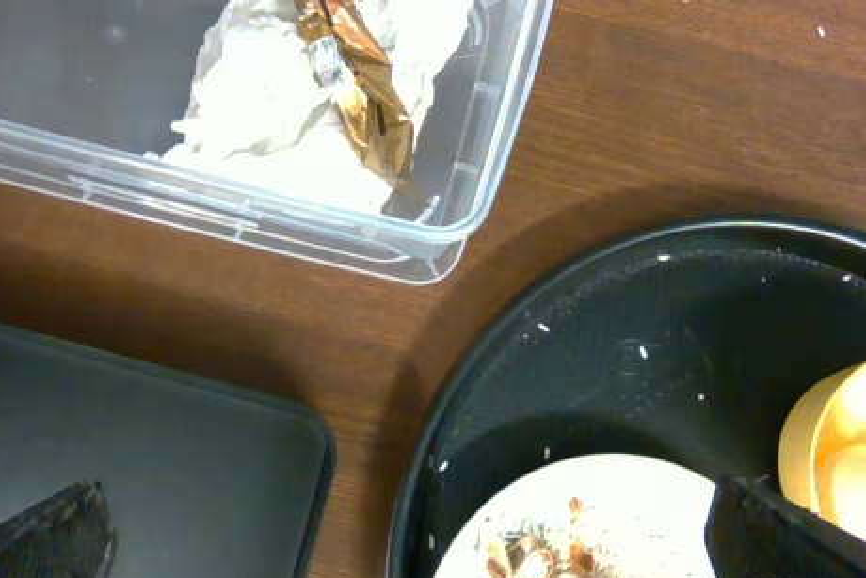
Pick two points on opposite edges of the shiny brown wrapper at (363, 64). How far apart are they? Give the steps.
Actual size ≈ 3.3 cm
Endpoints: (323, 83), (385, 55)
Size in pixels = √((385 − 323)² + (83 − 55)²) = 68 px
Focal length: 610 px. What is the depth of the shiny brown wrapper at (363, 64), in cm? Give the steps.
Depth = focal length × actual size / size in pixels = 610 × 3.3 / 68 = 29.6 cm
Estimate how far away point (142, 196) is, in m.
0.324
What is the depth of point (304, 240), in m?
0.324
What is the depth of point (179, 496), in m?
0.305
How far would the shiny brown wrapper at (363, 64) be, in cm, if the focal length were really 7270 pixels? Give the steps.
Depth = focal length × actual size / size in pixels = 7270 × 3.3 / 68 = 352.8 cm
